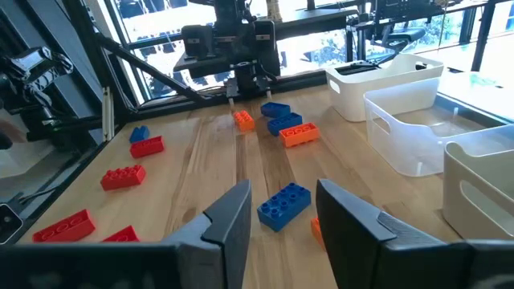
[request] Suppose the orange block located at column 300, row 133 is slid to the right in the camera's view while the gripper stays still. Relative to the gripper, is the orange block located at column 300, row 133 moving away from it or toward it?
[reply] away from it
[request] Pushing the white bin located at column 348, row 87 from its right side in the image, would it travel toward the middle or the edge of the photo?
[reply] the middle
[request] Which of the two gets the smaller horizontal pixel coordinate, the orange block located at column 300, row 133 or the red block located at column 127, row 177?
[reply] the red block
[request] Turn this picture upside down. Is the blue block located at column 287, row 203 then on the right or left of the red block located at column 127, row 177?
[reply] left
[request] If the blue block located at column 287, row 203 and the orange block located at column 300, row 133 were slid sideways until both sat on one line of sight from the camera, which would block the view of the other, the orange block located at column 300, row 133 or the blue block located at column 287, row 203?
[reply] the blue block
